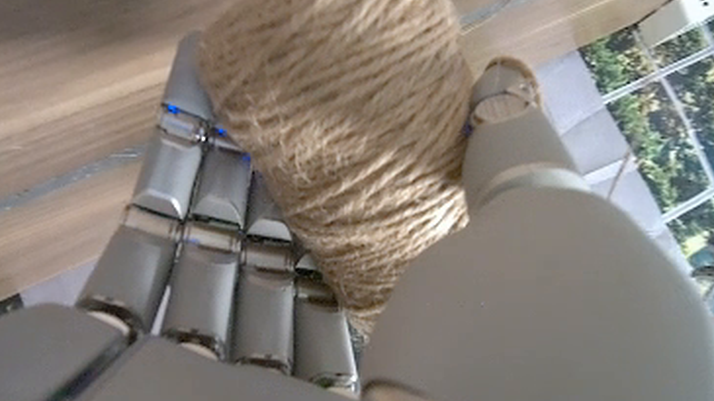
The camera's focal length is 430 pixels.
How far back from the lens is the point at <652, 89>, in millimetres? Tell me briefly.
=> 795 millimeters, roughly.
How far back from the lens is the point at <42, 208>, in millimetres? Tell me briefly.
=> 300 millimeters, roughly.
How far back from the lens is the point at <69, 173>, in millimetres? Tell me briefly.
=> 273 millimeters, roughly.
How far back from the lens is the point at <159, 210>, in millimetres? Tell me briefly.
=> 103 millimeters, roughly.
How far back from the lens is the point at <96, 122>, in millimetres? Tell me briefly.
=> 238 millimeters, roughly.
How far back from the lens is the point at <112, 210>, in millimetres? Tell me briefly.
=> 376 millimeters, roughly.
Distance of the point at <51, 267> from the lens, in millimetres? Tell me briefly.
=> 439 millimeters or so.
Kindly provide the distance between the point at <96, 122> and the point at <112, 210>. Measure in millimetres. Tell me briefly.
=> I'd say 165 millimeters.
